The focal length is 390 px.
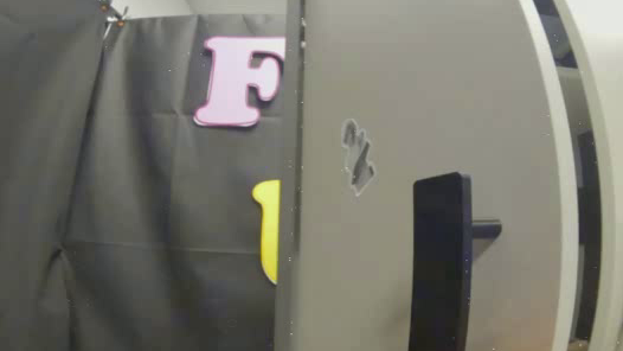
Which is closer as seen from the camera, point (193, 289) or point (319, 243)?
point (319, 243)

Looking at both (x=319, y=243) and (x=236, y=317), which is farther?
(x=236, y=317)

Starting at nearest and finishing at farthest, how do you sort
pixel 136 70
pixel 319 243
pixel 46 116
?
1. pixel 319 243
2. pixel 46 116
3. pixel 136 70

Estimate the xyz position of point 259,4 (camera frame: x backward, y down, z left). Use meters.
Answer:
(-2.840, -1.619, 0.408)

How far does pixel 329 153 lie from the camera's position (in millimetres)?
330

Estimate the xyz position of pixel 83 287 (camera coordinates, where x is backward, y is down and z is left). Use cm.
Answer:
(-83.6, 33.9, 60.2)

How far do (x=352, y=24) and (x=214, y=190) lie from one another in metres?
0.729

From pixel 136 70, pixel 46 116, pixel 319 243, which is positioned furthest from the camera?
pixel 136 70

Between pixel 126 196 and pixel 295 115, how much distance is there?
2.394 ft

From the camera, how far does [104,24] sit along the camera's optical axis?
3.508ft

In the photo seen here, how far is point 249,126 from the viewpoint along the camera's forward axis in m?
1.018

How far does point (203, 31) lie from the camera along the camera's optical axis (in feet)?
3.707

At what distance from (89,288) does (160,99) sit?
2.103 feet

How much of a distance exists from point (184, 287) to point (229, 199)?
28.1cm

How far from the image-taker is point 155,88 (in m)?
1.032

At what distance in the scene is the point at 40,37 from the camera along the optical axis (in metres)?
0.785

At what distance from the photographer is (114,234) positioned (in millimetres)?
889

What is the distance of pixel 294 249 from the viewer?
0.359m

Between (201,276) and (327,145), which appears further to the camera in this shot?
(201,276)

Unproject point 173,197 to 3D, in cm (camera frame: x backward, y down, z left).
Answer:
(-93.9, 6.5, 35.9)

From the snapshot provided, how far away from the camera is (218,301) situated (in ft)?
2.863

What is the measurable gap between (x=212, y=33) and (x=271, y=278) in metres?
0.877

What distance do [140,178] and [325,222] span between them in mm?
780
